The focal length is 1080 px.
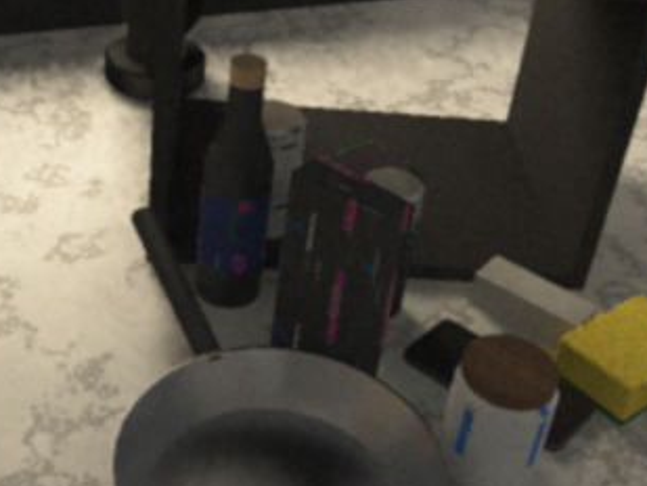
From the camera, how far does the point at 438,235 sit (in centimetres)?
106.9

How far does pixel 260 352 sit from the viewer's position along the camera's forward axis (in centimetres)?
86.1

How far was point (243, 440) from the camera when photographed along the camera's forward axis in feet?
2.741

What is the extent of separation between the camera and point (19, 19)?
133.8cm

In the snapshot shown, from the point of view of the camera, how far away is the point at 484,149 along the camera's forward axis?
3.991ft

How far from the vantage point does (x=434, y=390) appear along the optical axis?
0.915m

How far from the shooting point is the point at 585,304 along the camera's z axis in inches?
38.51

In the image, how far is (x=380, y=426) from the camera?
0.844 m

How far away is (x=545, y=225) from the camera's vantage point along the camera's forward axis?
43.59 inches

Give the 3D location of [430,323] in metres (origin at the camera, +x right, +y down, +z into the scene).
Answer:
(0.094, 0.071, 0.985)
